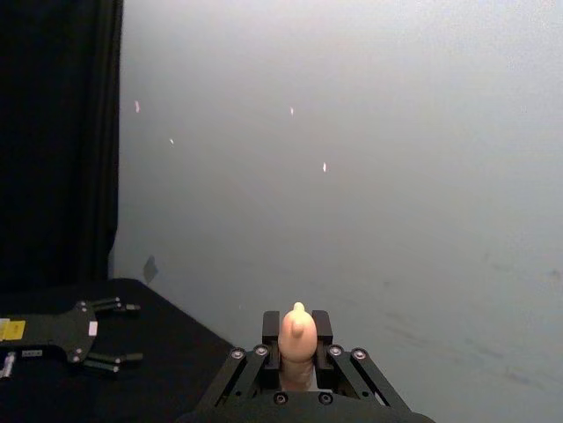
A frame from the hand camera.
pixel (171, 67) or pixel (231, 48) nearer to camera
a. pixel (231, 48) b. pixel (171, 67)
a

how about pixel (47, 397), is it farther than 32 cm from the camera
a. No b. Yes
b

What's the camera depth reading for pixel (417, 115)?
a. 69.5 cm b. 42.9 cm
b

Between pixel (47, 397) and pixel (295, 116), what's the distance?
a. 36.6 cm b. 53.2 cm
b

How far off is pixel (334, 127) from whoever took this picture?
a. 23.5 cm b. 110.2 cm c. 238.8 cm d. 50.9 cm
d

